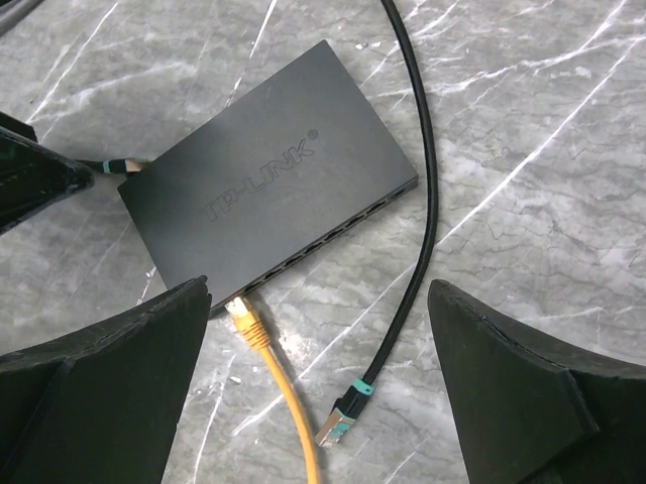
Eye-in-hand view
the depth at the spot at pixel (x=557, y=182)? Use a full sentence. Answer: The depth of the spot at pixel (x=557, y=182) is 223 mm.
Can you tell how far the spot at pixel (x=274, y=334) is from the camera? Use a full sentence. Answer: The estimated depth of the spot at pixel (x=274, y=334) from the camera is 247 mm.
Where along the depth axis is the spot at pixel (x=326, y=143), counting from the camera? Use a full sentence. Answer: The spot at pixel (x=326, y=143) sits 225 mm from the camera.
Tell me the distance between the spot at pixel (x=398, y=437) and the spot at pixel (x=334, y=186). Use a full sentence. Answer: The segment joining the spot at pixel (x=398, y=437) and the spot at pixel (x=334, y=186) has a length of 148 mm.
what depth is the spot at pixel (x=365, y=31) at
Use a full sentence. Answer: The spot at pixel (x=365, y=31) lies at roughly 254 mm from the camera.
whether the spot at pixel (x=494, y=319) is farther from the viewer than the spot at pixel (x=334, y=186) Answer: no
